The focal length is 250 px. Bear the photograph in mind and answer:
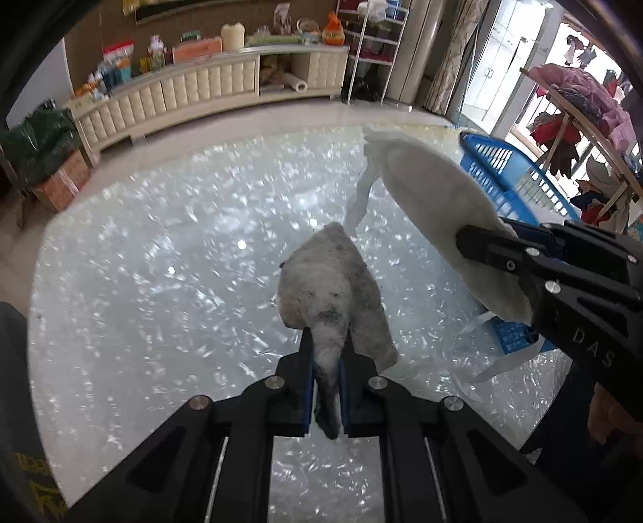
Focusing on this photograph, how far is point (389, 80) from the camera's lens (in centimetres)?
137.7

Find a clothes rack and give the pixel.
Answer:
[578, 116]

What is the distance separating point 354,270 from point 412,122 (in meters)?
1.754

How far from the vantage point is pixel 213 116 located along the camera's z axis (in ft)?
3.724

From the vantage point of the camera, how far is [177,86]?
0.844 m

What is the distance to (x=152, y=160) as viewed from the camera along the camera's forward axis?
90.8 cm

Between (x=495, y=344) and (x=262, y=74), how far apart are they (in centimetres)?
170.5

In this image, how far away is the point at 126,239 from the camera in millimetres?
235

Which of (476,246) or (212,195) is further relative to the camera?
(212,195)

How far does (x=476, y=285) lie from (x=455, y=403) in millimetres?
104

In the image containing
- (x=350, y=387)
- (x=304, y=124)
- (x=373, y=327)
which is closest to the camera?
(x=350, y=387)

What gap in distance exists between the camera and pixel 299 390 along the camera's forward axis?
7.4 centimetres

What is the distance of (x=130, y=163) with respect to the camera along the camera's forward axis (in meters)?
0.888

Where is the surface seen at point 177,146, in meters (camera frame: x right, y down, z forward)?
(-0.747, -0.628, 0.973)

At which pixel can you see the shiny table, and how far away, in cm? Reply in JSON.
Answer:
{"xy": [161, 282], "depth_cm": 21.9}

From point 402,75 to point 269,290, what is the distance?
1900 mm

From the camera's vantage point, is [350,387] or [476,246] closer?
[350,387]

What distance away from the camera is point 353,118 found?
4.219 feet

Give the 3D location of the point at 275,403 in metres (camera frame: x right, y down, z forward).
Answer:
(-0.015, 0.042, 0.069)
